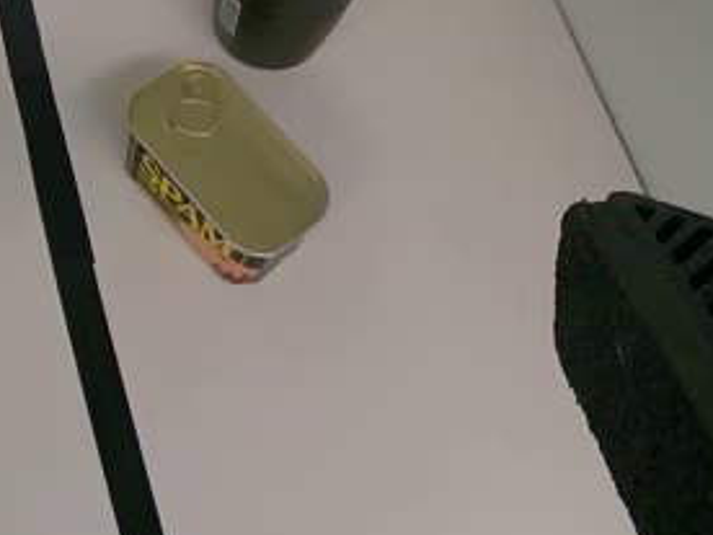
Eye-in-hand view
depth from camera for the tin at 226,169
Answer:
18.1 inches
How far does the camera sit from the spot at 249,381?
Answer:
18.8 inches
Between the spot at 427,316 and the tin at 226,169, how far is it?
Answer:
5.1 inches
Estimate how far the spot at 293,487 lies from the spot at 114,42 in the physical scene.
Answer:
9.5 inches
